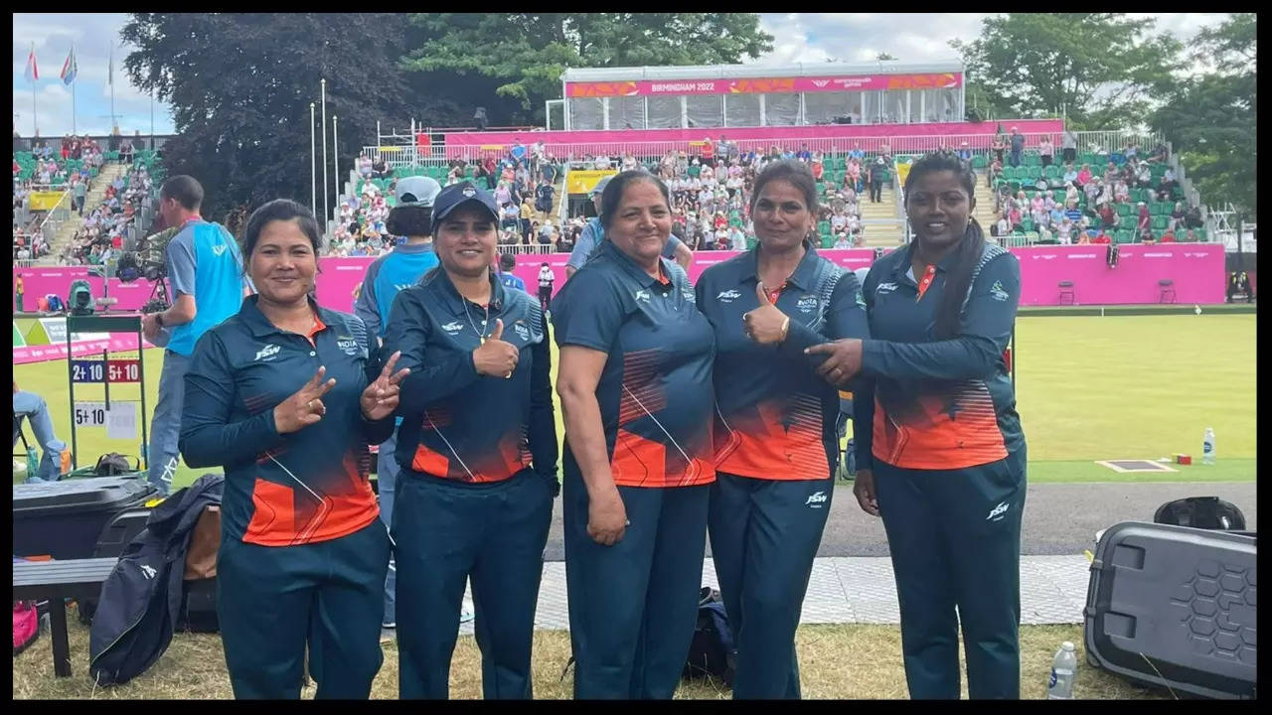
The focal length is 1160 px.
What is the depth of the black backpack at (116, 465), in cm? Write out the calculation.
Edges: (93, 469), (137, 465)
Real size ~ 26.7 cm
Size in the image = sqrt((137 - 93)**2 + (469 - 465)**2) = 44 px
Distance = focal length * real size / size in the image = 1160 * 26.7 / 44 = 703.9 cm
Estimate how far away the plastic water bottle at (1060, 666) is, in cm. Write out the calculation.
Edges: (1068, 641), (1059, 699)
Real size ~ 22.5 cm
Size in the image = sqrt((1068 - 1059)**2 + (699 - 641)**2) = 59 px
Distance = focal length * real size / size in the image = 1160 * 22.5 / 59 = 442.4 cm
